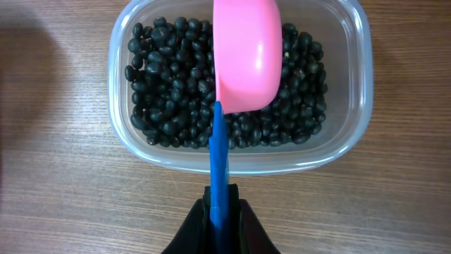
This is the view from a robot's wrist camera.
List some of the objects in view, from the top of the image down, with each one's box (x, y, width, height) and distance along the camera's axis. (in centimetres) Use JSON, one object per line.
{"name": "clear plastic container", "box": [108, 0, 265, 175], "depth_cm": 15.6}
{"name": "black bean", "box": [154, 17, 12, 10], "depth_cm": 15.2}
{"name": "black bean", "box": [187, 18, 14, 13], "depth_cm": 15.4}
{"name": "black bean", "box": [132, 23, 12, 15], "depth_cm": 14.7}
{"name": "black bean", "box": [151, 27, 18, 15], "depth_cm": 15.0}
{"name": "black bean", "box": [185, 30, 14, 10], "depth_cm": 15.3}
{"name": "black bean", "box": [299, 32, 13, 15], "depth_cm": 16.9}
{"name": "black bean", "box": [128, 38, 13, 15], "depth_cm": 14.8}
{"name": "black bean", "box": [159, 47, 15, 9], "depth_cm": 15.2}
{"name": "black bean", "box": [175, 50, 15, 12], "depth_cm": 15.2}
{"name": "black bean", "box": [147, 52, 16, 11], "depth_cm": 14.9}
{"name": "black bean", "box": [145, 62, 16, 12], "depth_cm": 14.9}
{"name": "black bean", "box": [125, 66, 12, 16], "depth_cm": 14.7}
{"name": "black bean", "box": [190, 68, 12, 11], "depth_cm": 15.6}
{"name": "black bean", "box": [171, 88, 12, 14], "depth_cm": 15.4}
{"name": "black bean", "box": [130, 114, 17, 17], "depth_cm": 14.6}
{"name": "black bean", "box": [190, 126, 9, 12], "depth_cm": 16.1}
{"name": "black bean", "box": [268, 136, 14, 11], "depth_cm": 16.5}

